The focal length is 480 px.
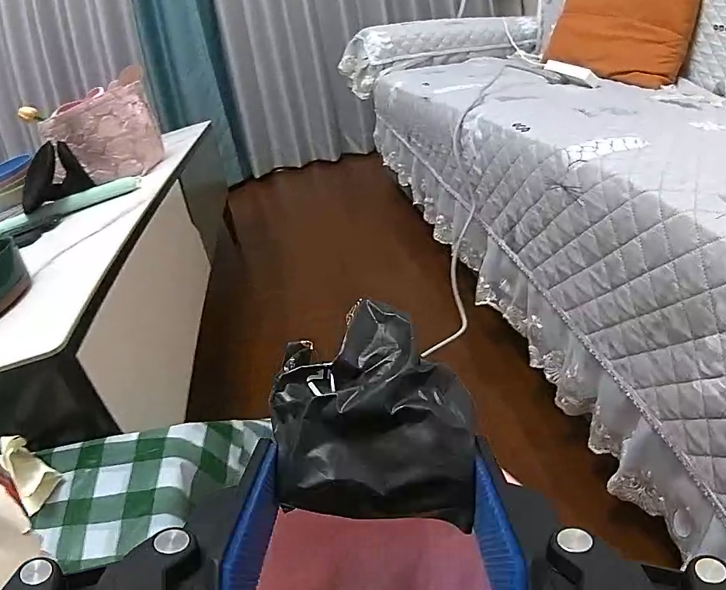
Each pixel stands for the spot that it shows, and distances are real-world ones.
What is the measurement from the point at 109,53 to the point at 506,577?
2.264 m

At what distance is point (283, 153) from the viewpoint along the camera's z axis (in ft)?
6.917

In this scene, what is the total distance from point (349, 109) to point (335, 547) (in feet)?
6.496

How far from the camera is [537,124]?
0.628 metres

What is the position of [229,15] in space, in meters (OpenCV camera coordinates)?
(-0.566, -1.202, 1.726)

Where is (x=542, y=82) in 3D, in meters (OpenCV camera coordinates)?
(0.413, -0.505, 0.985)

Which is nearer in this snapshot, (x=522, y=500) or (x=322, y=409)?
(x=522, y=500)

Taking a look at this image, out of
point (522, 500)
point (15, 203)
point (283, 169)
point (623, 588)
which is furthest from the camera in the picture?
point (283, 169)

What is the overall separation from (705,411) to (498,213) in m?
0.470

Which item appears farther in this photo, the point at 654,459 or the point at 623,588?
the point at 654,459

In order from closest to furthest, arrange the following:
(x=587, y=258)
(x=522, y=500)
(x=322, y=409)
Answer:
(x=522, y=500) → (x=322, y=409) → (x=587, y=258)

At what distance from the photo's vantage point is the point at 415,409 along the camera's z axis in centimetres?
11.1

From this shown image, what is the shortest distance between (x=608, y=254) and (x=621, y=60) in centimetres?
81.0

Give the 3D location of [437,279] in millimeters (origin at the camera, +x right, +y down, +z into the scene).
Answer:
(176, -39, 1123)

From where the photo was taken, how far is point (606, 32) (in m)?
0.987

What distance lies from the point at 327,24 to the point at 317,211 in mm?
911

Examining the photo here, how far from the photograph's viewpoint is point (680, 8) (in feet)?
2.605

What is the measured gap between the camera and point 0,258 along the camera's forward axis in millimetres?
393

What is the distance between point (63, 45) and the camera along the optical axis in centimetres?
160.4

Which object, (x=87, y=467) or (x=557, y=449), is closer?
(x=87, y=467)

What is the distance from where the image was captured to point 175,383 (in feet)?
1.879

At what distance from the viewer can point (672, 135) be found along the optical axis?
1.723 ft

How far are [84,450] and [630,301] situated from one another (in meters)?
0.538
